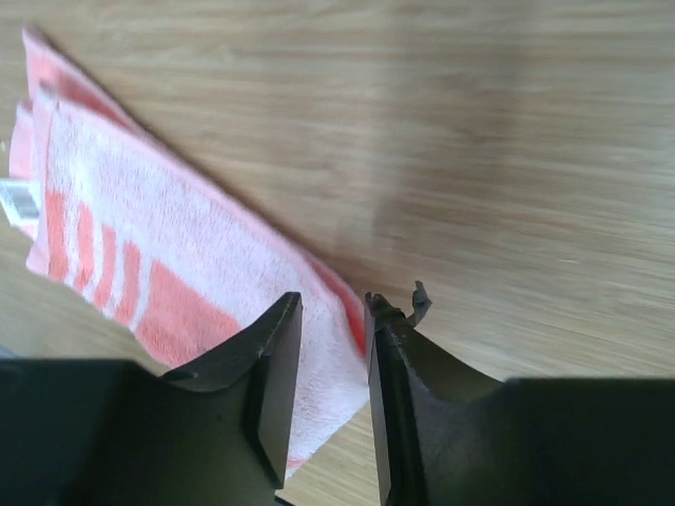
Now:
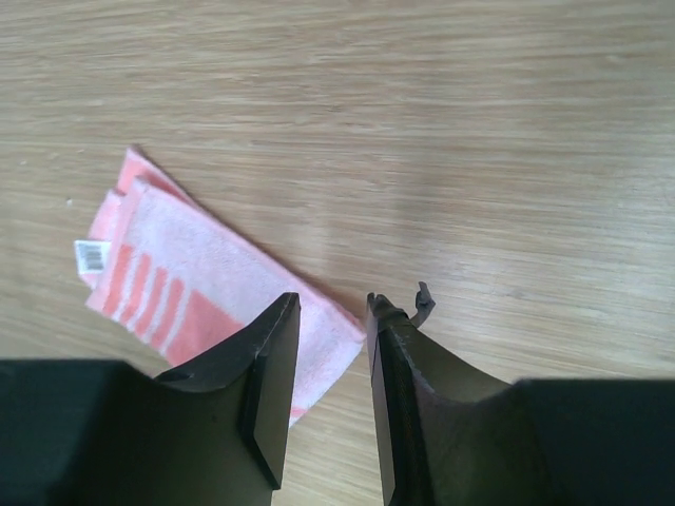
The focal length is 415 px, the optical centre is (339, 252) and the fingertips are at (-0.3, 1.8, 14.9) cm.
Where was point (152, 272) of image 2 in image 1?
[97, 230]
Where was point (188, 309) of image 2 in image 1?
[152, 283]
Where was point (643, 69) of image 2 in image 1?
out of view
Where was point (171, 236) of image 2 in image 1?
[109, 181]
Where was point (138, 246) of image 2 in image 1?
[70, 193]
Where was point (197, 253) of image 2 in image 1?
[150, 208]
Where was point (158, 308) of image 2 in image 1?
[116, 277]
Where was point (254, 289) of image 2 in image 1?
[238, 266]
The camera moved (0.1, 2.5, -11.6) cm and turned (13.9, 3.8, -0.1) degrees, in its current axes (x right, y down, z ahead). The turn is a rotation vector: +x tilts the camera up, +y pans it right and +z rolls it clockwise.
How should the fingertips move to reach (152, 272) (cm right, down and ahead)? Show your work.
Match in image 1: (97, 230)
Lens distortion: small
With the camera's turn undone = (97, 230) rotated by (-13.9, -3.8, 0.1) degrees = (54, 332)
Parallax in x = 54 - 152 = -98 px
Pixels from centre = 54 - 339 = -285 px
Depth = (focal length * move right - pixels from centre * move ahead) / parallax = (415 * 0.1 - (-285) * (-11.6)) / (-98) = (41.5 - 3306) / (-98) = -3264.5 / (-98) = 33.3 cm
Right of the camera = (x - centre x) * depth / focal length = (152 - 339) * 33.3 / 415 = -15.0 cm
Down from the camera = (y - centre y) * depth / focal length = (272 - 252) * 33.3 / 415 = 1.6 cm
Offset = (right, down, depth) - fingertips = (-15.0, 1.6, 33.3) - (-0.3, 1.8, 14.9) = (-14.7, -0.2, 18.4) cm
Between the fingers? no
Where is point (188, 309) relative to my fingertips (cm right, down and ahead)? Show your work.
Match in image 1: (152, 283)
Lens distortion: small
With the camera's turn undone = (152, 283) rotated by (-13.9, -3.8, 0.1) degrees = (107, 391)
Parallax in y = 391 - 309 = 82 px
Pixels from centre = 391 - 252 = 139 px
Depth = (focal length * move down - pixels from centre * move ahead) / parallax = (415 * 2.5 - 139 * (-11.6)) / 82 = (1037.5 - (-1612.4)) / 82 = 2649.9 / 82 = 32.3 cm
Right of the camera = (x - centre x) * depth / focal length = (188 - 339) * 32.3 / 415 = -11.8 cm
Down from the camera = (y - centre y) * depth / focal length = (309 - 252) * 32.3 / 415 = 4.4 cm
Offset = (right, down, depth) - fingertips = (-11.8, 4.4, 32.3) - (-0.3, 1.8, 14.9) = (-11.5, 2.6, 17.4) cm
Between the fingers? no
